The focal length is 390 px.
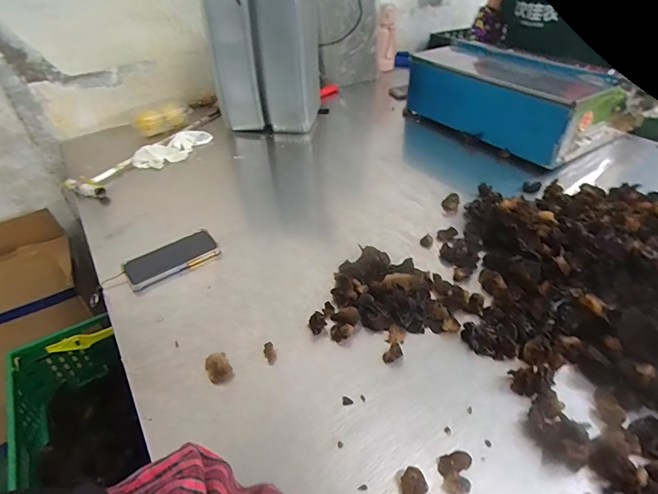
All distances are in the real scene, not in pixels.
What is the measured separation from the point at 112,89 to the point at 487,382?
1.235 metres

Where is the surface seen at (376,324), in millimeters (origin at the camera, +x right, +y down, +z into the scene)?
(74, 119, 595)

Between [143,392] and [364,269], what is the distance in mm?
368

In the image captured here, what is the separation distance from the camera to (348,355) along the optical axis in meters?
0.567

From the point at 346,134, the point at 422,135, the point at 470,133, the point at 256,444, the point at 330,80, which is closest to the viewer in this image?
the point at 256,444

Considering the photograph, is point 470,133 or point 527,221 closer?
point 527,221

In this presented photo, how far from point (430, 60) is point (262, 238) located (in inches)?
28.31

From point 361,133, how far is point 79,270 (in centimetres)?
107.8

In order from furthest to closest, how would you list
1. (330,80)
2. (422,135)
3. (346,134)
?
1. (346,134)
2. (330,80)
3. (422,135)

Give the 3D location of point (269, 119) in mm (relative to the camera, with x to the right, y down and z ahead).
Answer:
(-173, -373, 1134)

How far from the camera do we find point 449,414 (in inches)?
19.12

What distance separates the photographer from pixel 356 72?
1.397 metres

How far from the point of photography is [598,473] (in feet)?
1.421

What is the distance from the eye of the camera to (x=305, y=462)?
0.451 m

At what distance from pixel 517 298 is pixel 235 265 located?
48.3cm

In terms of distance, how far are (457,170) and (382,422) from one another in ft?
2.644

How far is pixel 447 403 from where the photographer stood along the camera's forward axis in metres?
0.498

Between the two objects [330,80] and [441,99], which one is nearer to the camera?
[441,99]

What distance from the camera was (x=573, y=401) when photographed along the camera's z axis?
48.6 centimetres

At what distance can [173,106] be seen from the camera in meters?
1.160

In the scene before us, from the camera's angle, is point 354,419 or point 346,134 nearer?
point 354,419

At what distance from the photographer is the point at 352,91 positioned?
1435 mm

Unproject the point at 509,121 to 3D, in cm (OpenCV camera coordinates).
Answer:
(45.8, -31.7, 98.3)
